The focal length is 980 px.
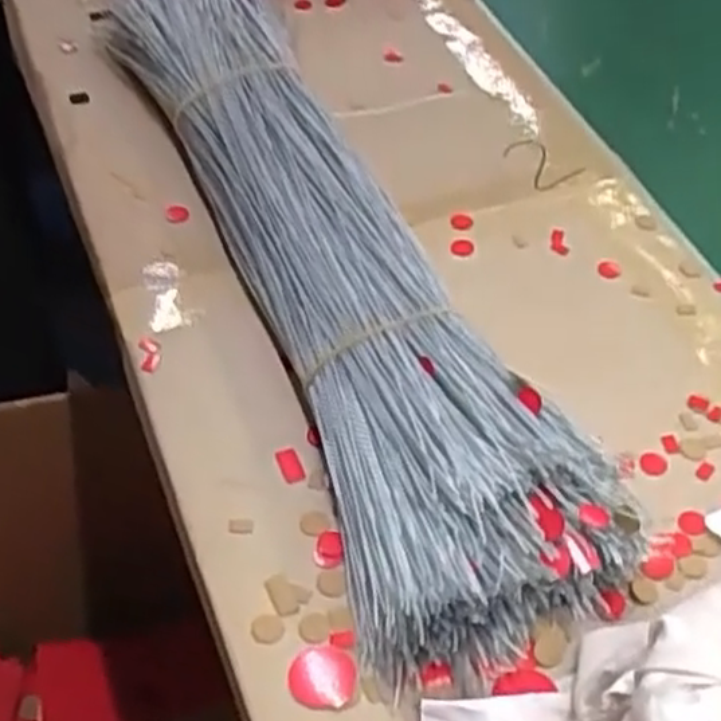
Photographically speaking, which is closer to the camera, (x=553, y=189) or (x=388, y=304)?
(x=388, y=304)

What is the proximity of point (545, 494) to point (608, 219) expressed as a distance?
24.0 centimetres

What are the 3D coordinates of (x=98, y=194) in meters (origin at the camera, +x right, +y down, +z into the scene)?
(-0.161, -0.101, 0.629)

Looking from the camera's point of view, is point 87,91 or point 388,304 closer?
point 388,304

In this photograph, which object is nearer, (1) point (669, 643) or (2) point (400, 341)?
(1) point (669, 643)

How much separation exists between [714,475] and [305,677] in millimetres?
229

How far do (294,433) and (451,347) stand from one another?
9.6 centimetres

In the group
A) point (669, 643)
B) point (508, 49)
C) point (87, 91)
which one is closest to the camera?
point (669, 643)

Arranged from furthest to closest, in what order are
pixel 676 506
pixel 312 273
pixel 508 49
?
pixel 508 49, pixel 312 273, pixel 676 506

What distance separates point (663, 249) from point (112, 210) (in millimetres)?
333

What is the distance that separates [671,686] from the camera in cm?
33.5

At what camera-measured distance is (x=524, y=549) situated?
0.406 m

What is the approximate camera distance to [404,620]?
0.389 m

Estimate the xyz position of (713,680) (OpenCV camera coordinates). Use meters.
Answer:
(0.126, 0.114, 0.333)

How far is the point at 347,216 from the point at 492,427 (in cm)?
16.1

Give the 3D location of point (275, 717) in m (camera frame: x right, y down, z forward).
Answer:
(-0.035, 0.146, 0.389)

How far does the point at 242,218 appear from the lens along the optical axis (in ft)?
1.881

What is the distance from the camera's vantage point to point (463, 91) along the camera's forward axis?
2.284ft

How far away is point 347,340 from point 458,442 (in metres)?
0.082

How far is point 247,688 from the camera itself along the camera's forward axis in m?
0.399

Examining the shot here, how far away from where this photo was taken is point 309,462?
0.484m

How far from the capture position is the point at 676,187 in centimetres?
75.1

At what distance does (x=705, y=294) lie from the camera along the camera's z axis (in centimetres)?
56.4
